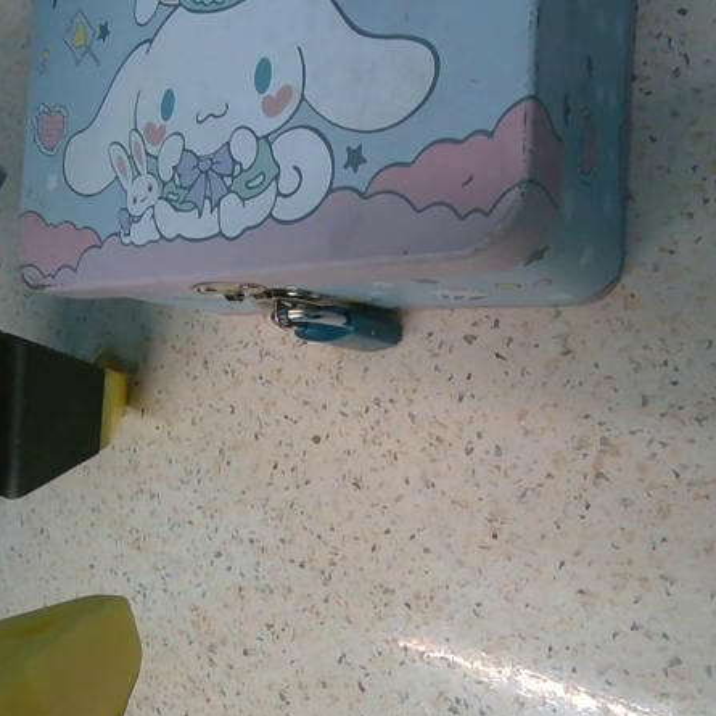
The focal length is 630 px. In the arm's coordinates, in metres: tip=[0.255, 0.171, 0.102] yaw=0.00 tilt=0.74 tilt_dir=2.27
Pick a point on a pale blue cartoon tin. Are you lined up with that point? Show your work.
Pale blue cartoon tin: pixel (322, 129)
Where the gripper would land if it went straight down: (618, 542)
Gap right in the picture ≈ -0.038 m
Gap up in the picture ≈ 0.094 m
Picture right, in the arm's axes = (cos(yaw), sin(yaw)) = (cos(0.00), sin(0.00)) = (1.000, 0.000)
Picture up, in the arm's axes = (-sin(yaw), cos(yaw)) = (0.000, 1.000)
Move = gap right × picture right + gap up × picture up = -0.038 × (1.000, 0.000) + 0.094 × (0.000, 1.000) = (-0.038, 0.094) m
New position = tip + move = (0.255, 0.171) + (-0.038, 0.094) = (0.217, 0.265) m
Distance to move = √((-0.038)² + 0.094²) = 0.101 m
Lined up (within 0.02 m)? 0.101 ≥ 0.02, so no
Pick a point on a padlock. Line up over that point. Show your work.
Padlock: pixel (335, 324)
Where the gripper would land if it went straight down: (618, 542)
Gap right in the picture ≈ -0.073 m
Gap up in the picture ≈ 0.063 m
Picture right, in the arm's axes = (cos(yaw), sin(yaw)) = (cos(0.00), sin(0.00)) = (1.000, 0.000)
Picture up, in the arm's axes = (-sin(yaw), cos(yaw)) = (0.000, 1.000)
Move = gap right × picture right + gap up × picture up = -0.073 × (1.000, 0.000) + 0.063 × (0.000, 1.000) = (-0.073, 0.063) m
New position = tip + move = (0.255, 0.171) + (-0.073, 0.063) = (0.182, 0.234) m
Distance to move = √((-0.073)² + 0.063²) = 0.096 m
Lined up before the move (within 0.02 m)? 0.096 ≥ 0.02, so no
